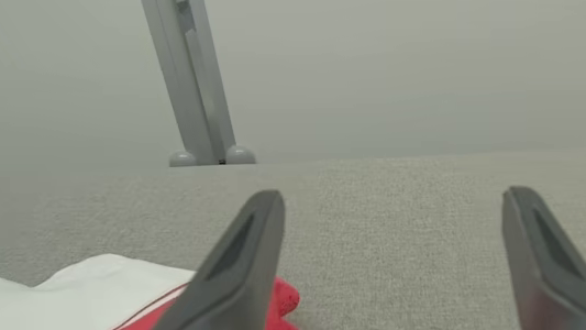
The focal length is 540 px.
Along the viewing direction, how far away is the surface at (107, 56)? 0.738 m
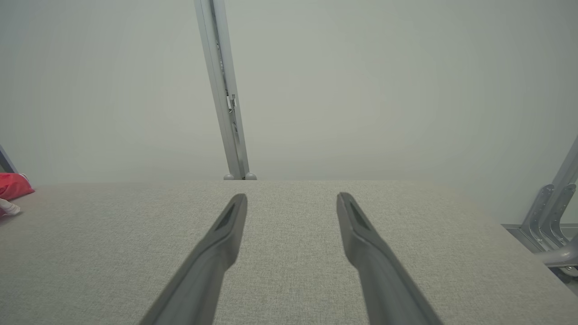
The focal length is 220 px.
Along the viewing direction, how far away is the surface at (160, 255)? 0.279 m
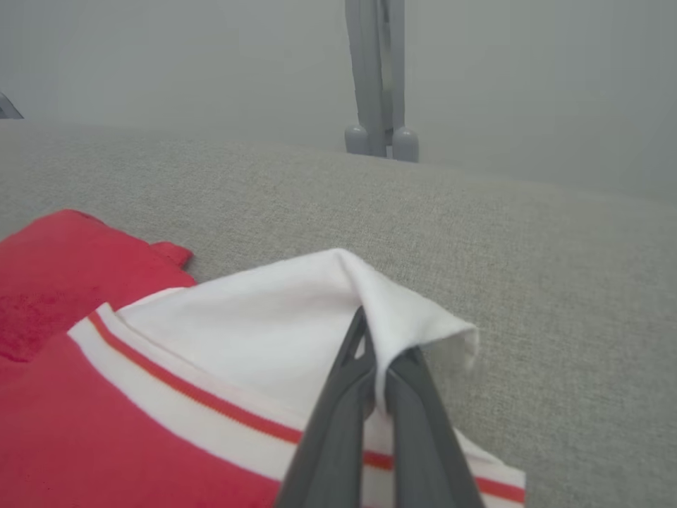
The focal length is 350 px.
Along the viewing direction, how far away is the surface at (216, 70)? 0.600 m
